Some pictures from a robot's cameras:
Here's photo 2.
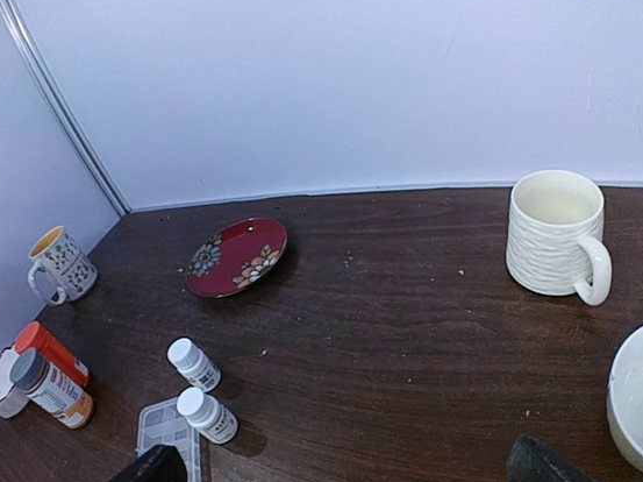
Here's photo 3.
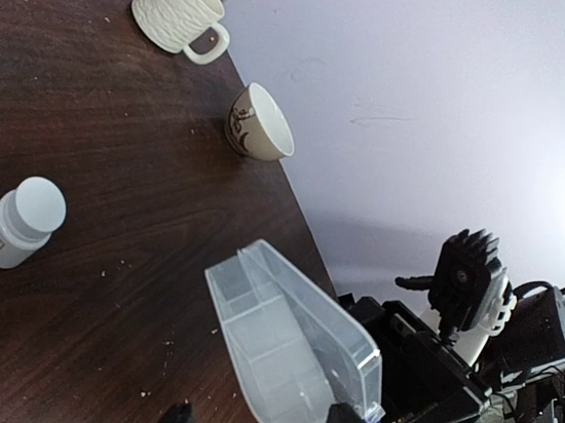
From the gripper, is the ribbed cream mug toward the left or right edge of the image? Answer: Left.
